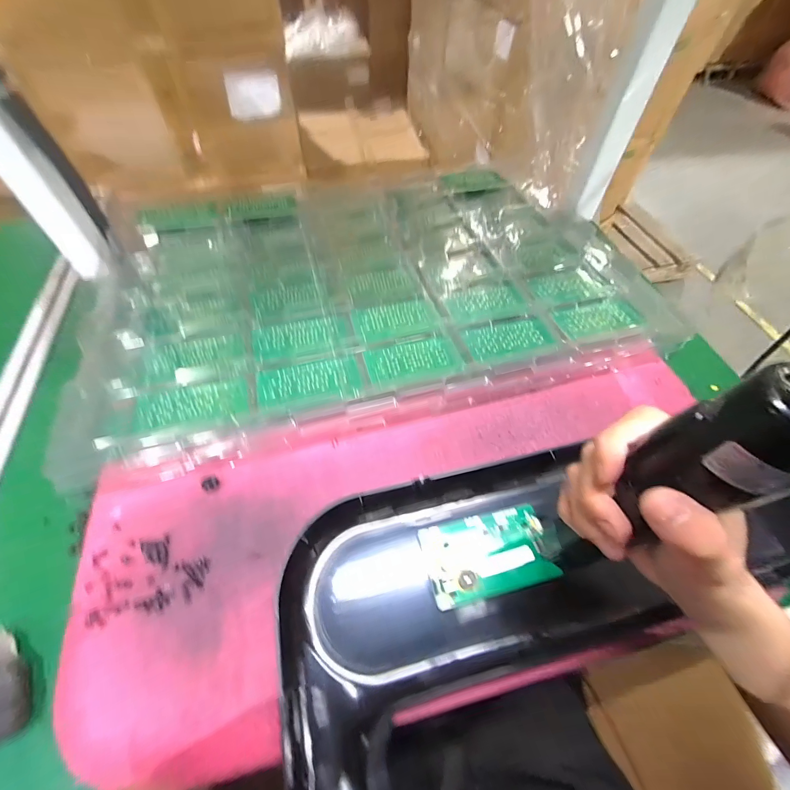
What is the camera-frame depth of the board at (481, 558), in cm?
31.0
